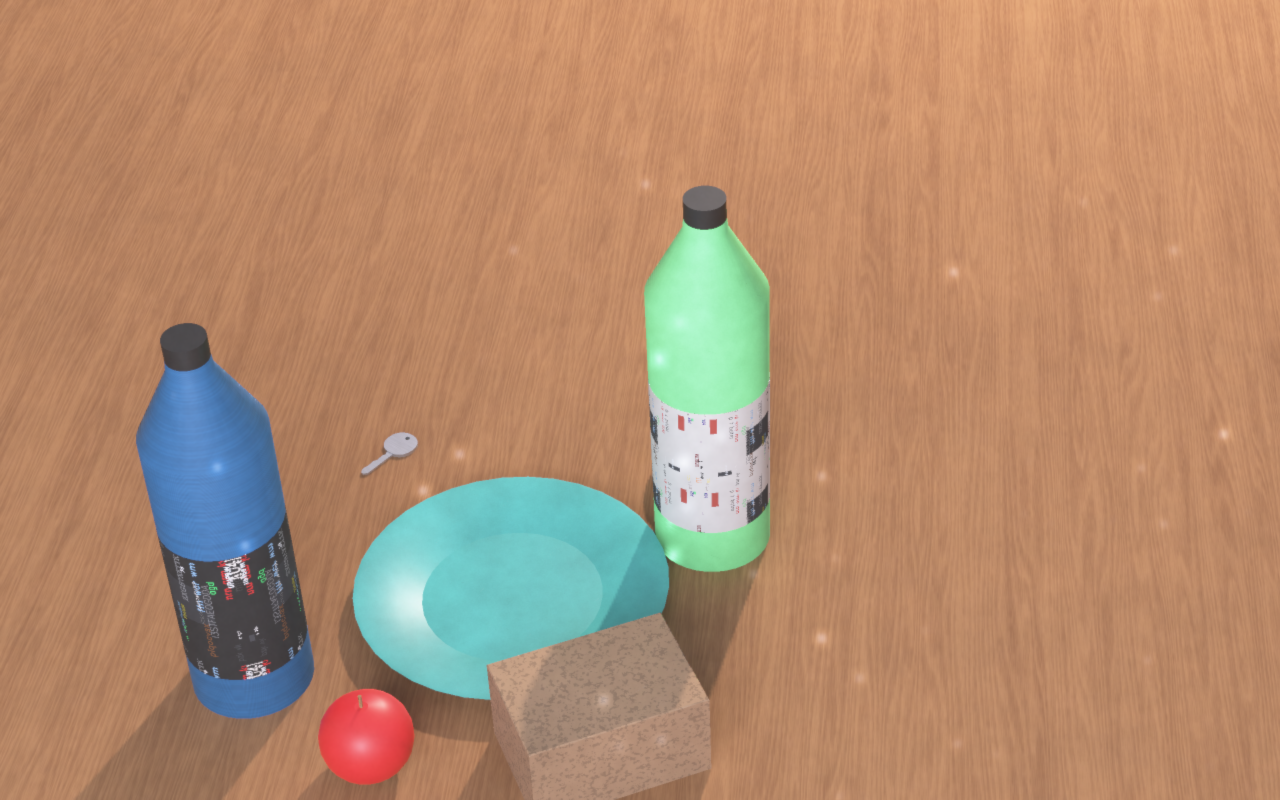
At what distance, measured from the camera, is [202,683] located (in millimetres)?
1652

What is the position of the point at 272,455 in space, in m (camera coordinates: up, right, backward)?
(-0.037, -0.244, -1.554)

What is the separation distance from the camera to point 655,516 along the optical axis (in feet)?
5.798

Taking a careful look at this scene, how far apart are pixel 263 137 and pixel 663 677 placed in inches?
34.31

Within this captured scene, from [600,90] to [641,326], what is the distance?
37.5 cm

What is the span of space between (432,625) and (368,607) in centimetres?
4.9

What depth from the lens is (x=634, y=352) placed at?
6.434 feet

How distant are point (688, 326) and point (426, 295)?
1.570 feet

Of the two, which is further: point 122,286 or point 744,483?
point 122,286

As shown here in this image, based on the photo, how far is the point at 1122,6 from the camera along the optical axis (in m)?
2.356

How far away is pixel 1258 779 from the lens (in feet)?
5.193

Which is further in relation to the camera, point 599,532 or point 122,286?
point 122,286

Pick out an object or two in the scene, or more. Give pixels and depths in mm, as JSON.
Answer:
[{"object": "box", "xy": [601, 714], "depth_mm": 1556}, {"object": "bottle", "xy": [709, 392], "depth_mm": 1644}]

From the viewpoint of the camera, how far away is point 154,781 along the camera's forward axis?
161.9cm

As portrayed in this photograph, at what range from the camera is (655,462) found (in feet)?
5.653

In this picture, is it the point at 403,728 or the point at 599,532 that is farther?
the point at 599,532

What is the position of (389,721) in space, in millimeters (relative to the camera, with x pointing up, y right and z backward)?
(-217, -169, -1580)

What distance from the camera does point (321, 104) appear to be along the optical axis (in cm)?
227.4
